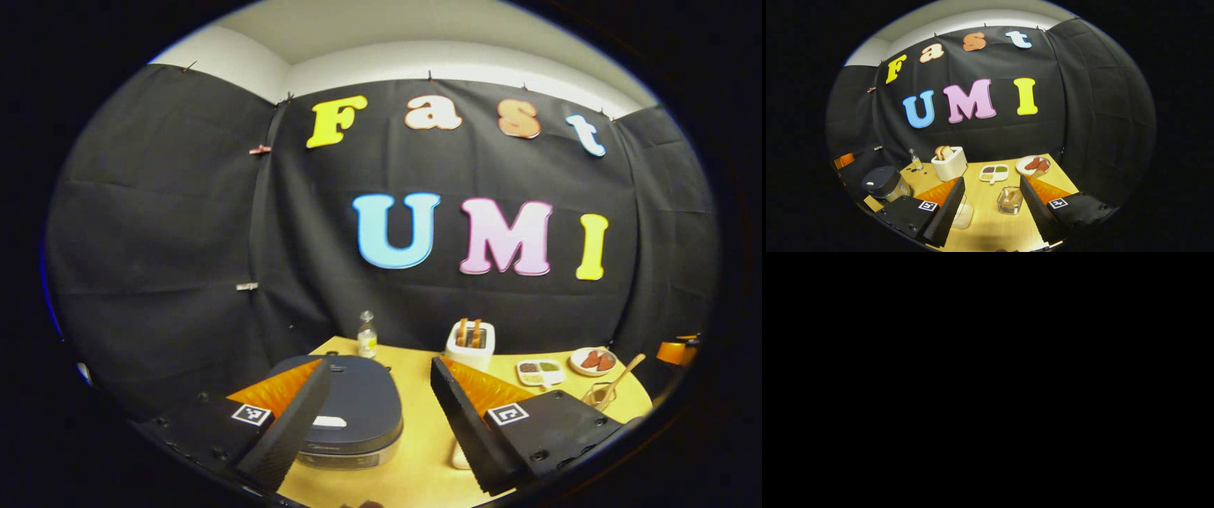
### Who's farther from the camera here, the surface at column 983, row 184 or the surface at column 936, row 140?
The surface at column 936, row 140

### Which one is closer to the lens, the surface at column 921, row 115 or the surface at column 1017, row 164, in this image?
The surface at column 1017, row 164

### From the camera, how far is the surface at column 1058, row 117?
About 82.4 cm

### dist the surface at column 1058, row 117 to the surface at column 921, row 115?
About 113.5 cm

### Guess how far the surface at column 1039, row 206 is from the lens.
About 6.4 cm

